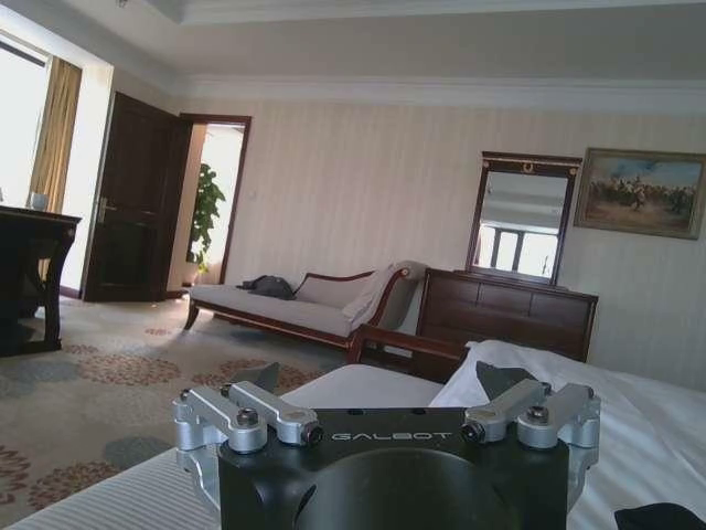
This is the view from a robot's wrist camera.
Q: Between the dark dresser at (503, 321) and the point at (61, 130), which is at greater depth?
A: The point at (61, 130).
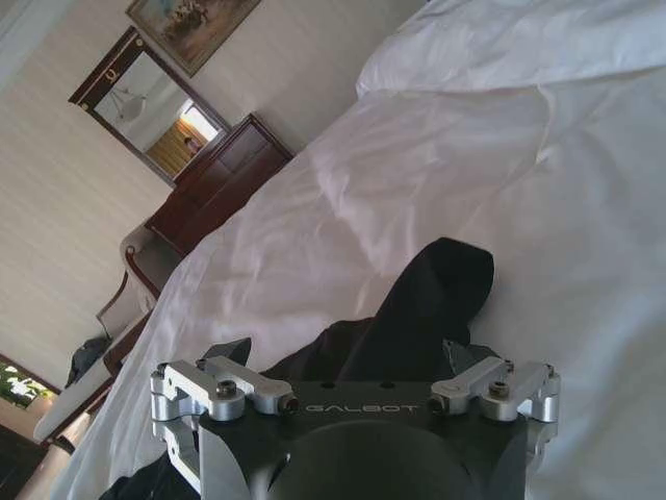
Q: Between the point at (29, 474) and the point at (161, 200), which is at greater depth?
A: The point at (29, 474).
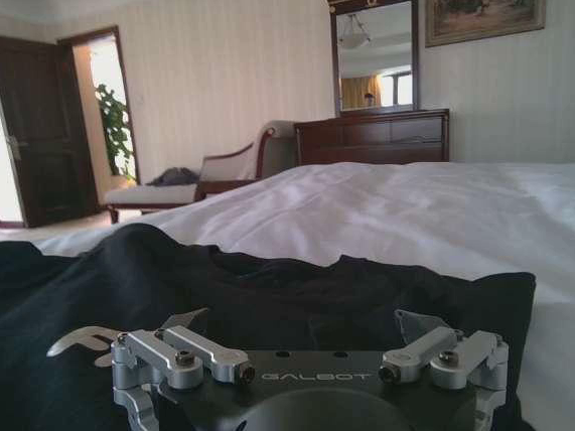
Q: Between the black T-shirt at (78, 314) and the point at (421, 79), which is at greater depth?
A: The point at (421, 79).
